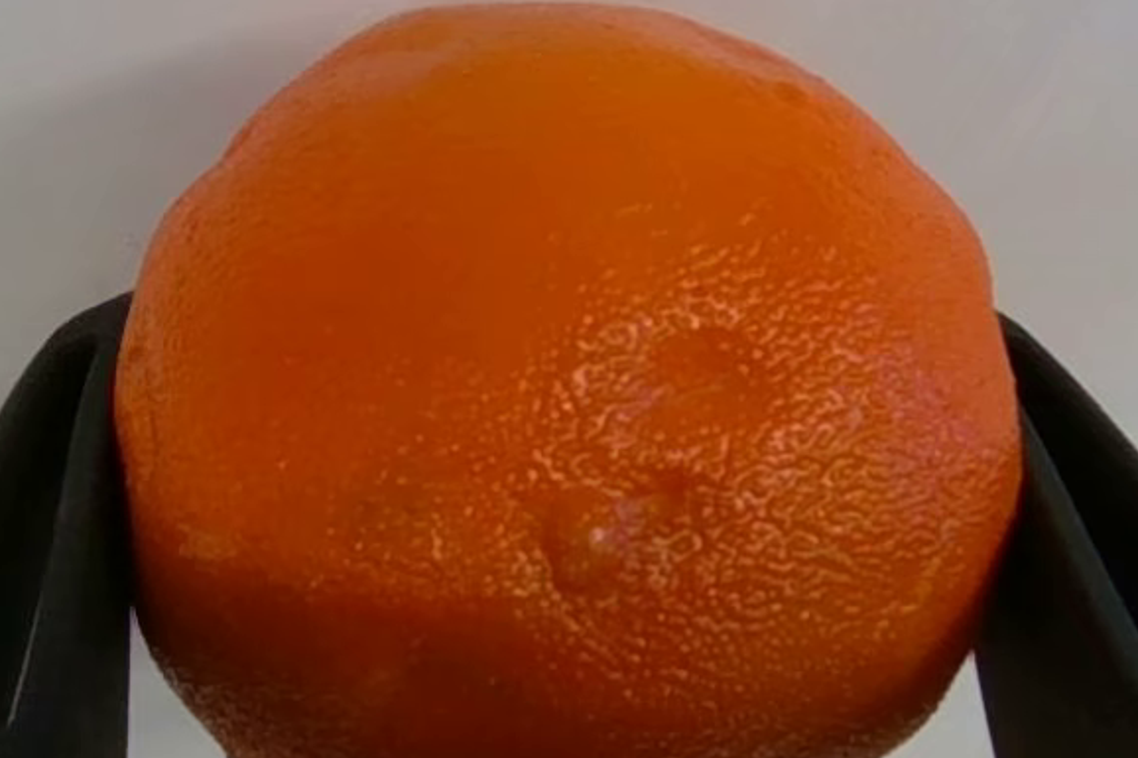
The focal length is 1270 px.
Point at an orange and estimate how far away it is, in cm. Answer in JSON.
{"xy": [566, 402], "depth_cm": 7.9}
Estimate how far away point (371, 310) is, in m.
0.083
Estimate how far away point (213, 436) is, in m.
0.086
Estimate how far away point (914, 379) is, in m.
0.085
